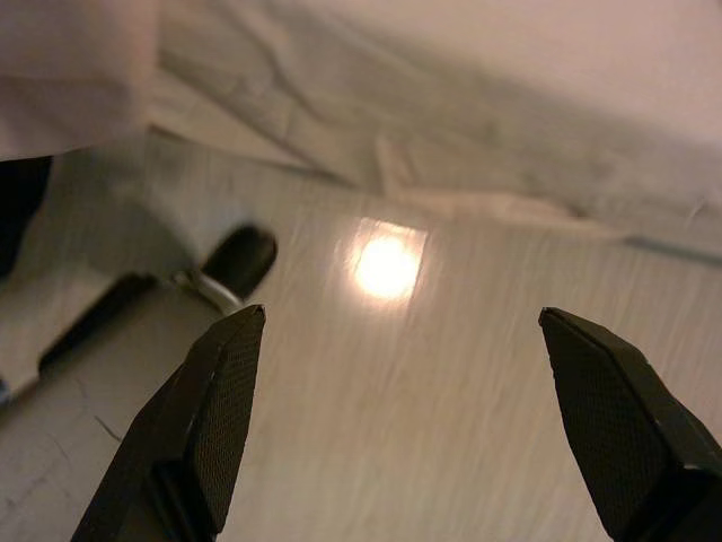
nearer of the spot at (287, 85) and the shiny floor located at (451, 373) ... spot at (287, 85)
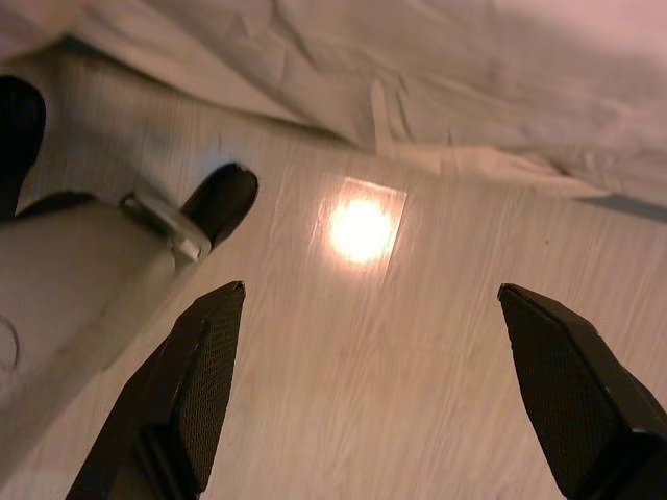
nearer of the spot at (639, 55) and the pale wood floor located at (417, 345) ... spot at (639, 55)
